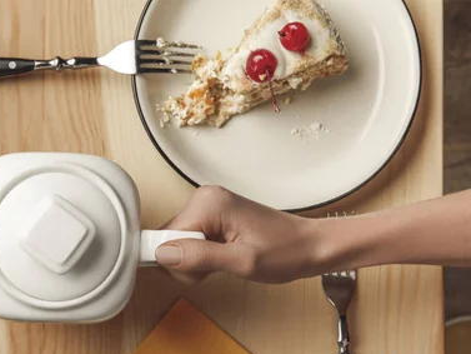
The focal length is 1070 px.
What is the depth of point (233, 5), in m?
0.85
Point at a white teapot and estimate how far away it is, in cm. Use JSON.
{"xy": [44, 235], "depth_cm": 66.7}
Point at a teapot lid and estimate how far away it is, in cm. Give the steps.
Location: (58, 235)
Edge pixels: (34, 302), (81, 168)
Apparent size = √((81 - 34)² + (302 - 168)²) = 142 px
True size ≈ 9.2 cm
Depth = focal length × true size / apparent size = 1070 × 9.2 / 142 = 69.3 cm
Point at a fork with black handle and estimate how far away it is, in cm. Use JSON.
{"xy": [114, 61], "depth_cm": 83.0}
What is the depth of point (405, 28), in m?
0.83
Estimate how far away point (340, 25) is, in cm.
84.5
